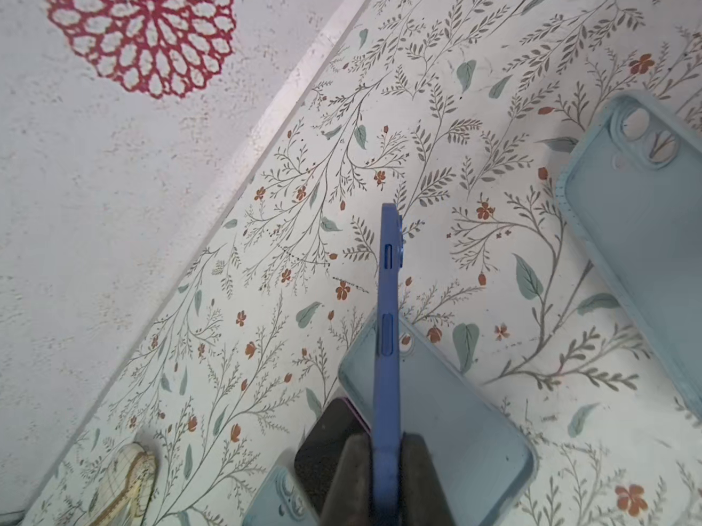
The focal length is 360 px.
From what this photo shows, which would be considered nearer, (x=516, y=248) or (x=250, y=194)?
(x=516, y=248)

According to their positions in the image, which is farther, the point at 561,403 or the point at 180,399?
the point at 180,399

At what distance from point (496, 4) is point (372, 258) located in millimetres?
249

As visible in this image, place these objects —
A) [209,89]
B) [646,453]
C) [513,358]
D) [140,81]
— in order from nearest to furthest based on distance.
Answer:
[646,453]
[513,358]
[140,81]
[209,89]

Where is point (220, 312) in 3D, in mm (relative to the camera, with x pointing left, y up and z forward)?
(149, -53, 439)

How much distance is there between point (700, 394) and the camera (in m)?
0.15

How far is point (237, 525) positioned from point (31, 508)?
18.20 inches

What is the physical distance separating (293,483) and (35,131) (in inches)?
16.33

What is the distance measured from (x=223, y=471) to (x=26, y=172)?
35.7 centimetres

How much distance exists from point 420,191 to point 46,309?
0.49 metres

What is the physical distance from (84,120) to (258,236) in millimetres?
212

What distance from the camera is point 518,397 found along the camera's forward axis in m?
0.22

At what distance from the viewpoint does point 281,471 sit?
317 mm

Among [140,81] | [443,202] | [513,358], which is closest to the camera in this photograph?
[513,358]

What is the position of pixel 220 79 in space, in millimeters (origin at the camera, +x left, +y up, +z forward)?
(158, 213, 455)

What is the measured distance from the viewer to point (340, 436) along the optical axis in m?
0.28

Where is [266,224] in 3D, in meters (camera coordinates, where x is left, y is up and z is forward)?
(0.098, 0.043, 0.435)

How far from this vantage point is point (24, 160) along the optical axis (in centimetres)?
40.6

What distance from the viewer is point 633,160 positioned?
0.17 metres

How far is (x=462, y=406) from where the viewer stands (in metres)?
0.24

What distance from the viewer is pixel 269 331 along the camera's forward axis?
38.0 centimetres

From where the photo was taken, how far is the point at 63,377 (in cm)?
55.7

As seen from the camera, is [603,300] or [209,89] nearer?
[603,300]
